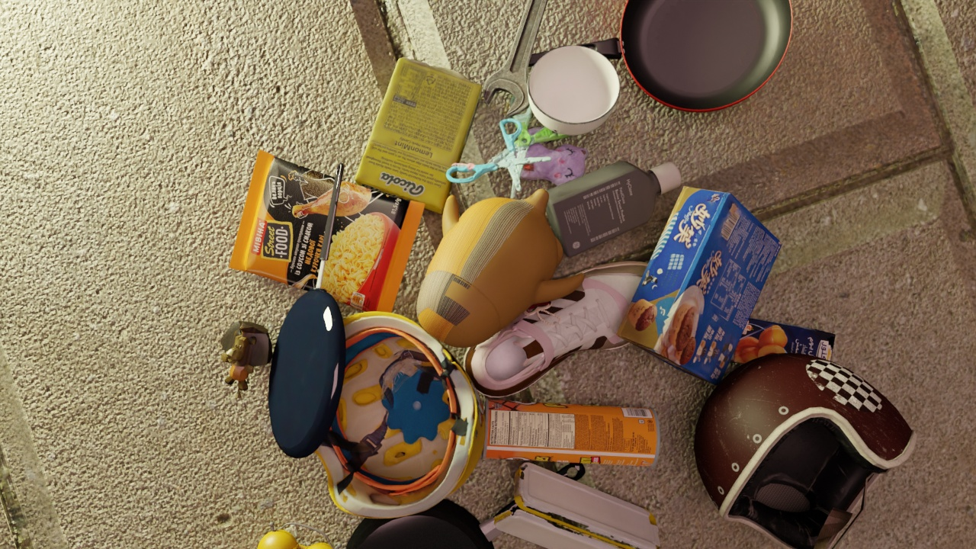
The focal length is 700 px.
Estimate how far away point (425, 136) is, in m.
0.892
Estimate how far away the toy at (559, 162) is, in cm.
92.3
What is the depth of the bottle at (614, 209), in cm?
90.3
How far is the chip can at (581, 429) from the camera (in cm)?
88.8
